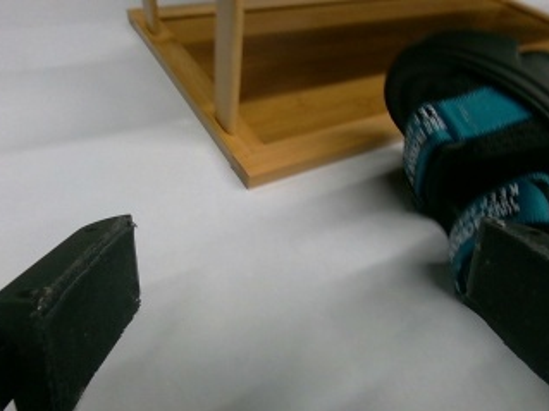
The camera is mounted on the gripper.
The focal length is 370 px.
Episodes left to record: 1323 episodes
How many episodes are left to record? There are 1323 episodes left to record.
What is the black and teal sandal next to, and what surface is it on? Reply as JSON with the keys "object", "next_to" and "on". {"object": "black and teal sandal", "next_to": "wooden rack", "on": "white surface"}
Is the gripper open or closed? The gripper is open.
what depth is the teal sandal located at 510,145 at 15.1 cm
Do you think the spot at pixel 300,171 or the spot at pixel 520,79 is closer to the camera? the spot at pixel 520,79
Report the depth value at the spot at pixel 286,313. 15.5 cm
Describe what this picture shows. A black sandal with teal straps rests beside a light wooden rack on a white surface, with the dark gripper fingers at the left and right edges.
